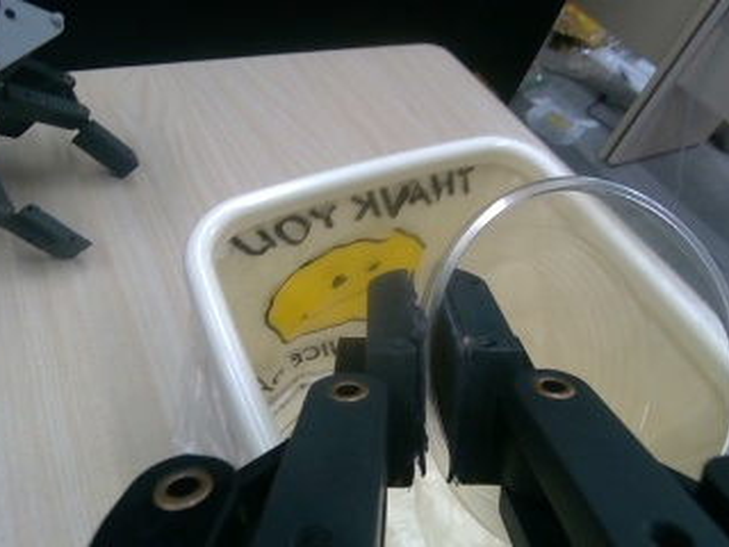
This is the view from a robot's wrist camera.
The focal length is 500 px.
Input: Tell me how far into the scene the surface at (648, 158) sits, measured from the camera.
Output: around 67.0 inches
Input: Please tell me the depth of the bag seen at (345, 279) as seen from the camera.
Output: around 9.2 inches
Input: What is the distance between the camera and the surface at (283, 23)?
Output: around 40.8 inches
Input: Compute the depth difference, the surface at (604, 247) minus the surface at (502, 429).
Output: around 4.6 inches
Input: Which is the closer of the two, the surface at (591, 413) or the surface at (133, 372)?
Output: the surface at (591, 413)
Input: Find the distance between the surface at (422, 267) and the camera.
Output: around 10.3 inches
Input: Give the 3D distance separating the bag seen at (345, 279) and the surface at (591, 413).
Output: around 6.9 inches
